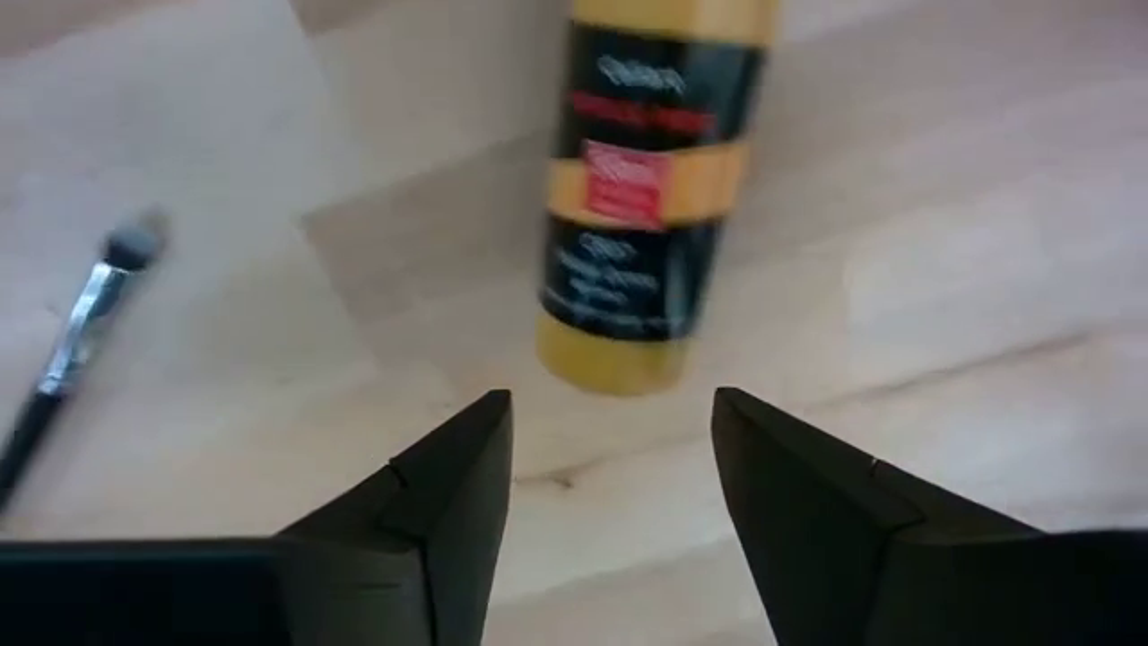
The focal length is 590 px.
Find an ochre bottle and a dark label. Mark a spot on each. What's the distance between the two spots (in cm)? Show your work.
Ochre bottle: pixel (668, 54), depth ≈ 8.5 cm
Dark label: pixel (623, 288), depth ≈ 10.2 cm
Offset in the image plane ≈ 3.4 cm
Depth offset = 10.2 - 8.5 = 1.7 cm
Straight-line distance = √(offset in the image plane² + depth offset²) = √(3.4² + 1.7²) = 3.8 cm
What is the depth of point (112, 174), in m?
0.117
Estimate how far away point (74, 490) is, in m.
0.155
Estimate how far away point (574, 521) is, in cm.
17.3
